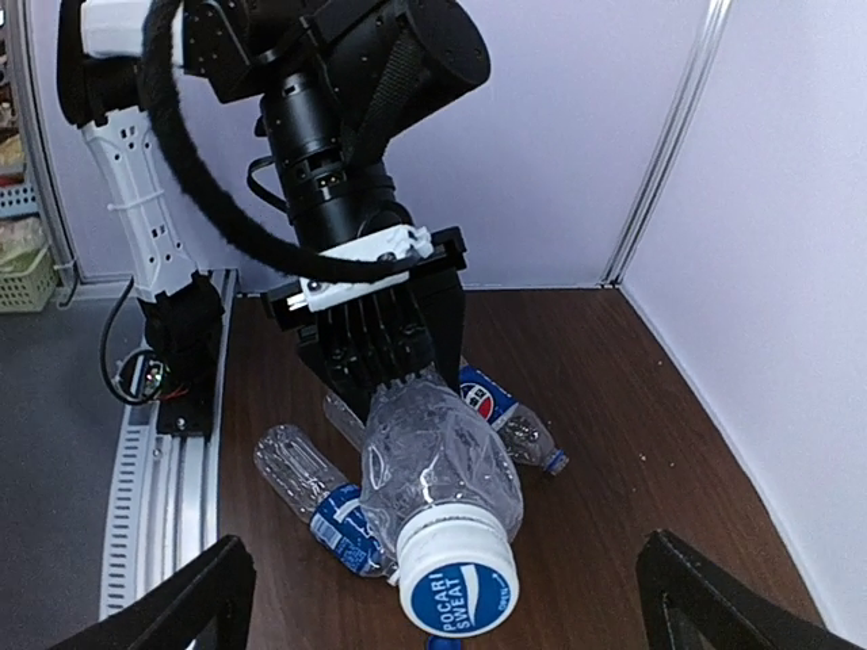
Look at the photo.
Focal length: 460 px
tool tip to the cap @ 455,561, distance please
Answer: 0.6 centimeters
